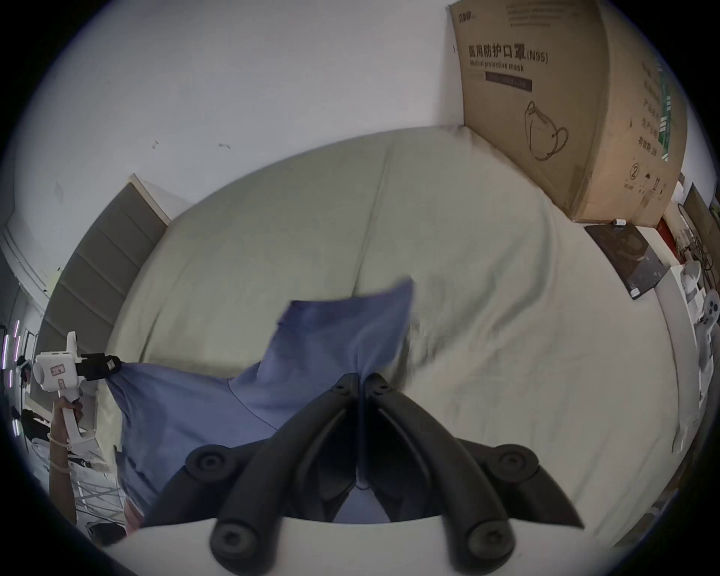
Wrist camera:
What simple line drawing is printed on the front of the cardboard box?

A face mask

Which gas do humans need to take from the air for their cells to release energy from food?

Humans need oxygen.

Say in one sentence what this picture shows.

A black gripper holds a blue garment over a surface covered with a pale cloth, while another gripper holds the garment at the left.

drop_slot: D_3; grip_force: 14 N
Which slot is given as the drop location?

D_3

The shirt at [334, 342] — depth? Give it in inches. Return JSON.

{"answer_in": 8.1}

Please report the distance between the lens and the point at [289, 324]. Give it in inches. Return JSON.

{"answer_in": 9.7}

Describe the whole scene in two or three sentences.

A fisheye view looks past black gripper jaws pinching a blue garment above a wide, pale, greenish-grey covered surface. At the left, a hand holds a white device with a black gripper that grasps another part of the garment. A large cardboard box stands at the upper right against a white wall.

